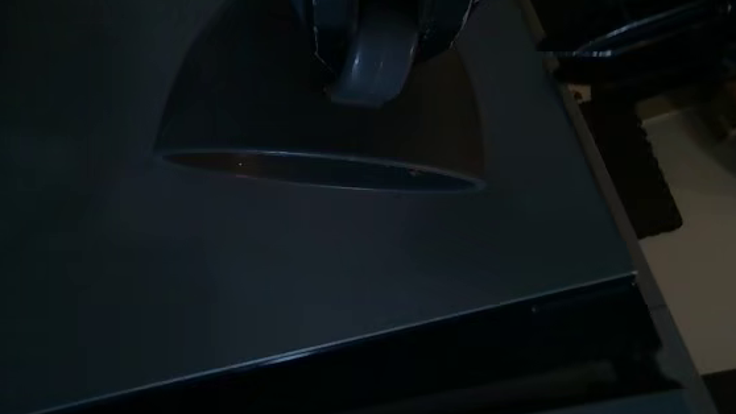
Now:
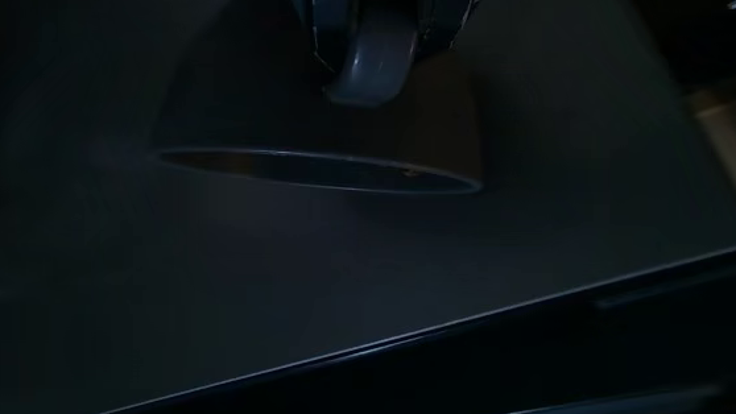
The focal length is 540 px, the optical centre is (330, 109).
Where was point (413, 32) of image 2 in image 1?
on the gripper
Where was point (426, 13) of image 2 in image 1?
on the gripper
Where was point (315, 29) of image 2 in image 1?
on the gripper
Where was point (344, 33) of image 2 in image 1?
on the gripper
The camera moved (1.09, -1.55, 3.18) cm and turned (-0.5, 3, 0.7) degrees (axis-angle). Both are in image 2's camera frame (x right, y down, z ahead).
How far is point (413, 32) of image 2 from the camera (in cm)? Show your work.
In image 1: it moves with the camera, so can't triangulate
Estimated depth ≈ 8.3 cm
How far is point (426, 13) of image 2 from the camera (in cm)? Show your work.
In image 1: it moves with the camera, so can't triangulate
Estimated depth ≈ 8.1 cm
